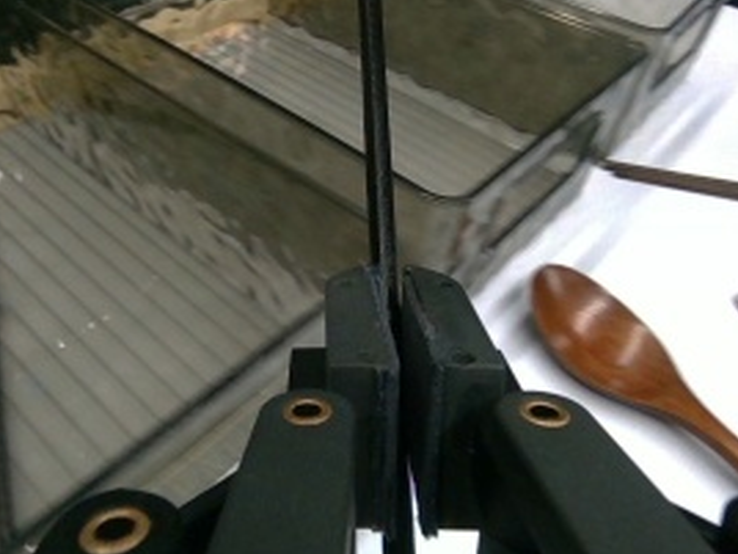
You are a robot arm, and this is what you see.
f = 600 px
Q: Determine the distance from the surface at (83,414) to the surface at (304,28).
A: 29.3 centimeters
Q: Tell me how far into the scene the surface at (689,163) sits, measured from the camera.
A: 34.0 centimeters
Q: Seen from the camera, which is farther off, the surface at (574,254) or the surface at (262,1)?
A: the surface at (262,1)
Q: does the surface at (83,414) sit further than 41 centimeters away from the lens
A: no
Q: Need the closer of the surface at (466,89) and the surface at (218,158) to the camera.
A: the surface at (218,158)
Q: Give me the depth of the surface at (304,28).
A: 39.3 centimeters
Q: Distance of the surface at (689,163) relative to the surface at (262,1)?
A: 28.4 centimeters
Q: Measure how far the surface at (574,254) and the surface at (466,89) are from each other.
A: 11.8 centimeters
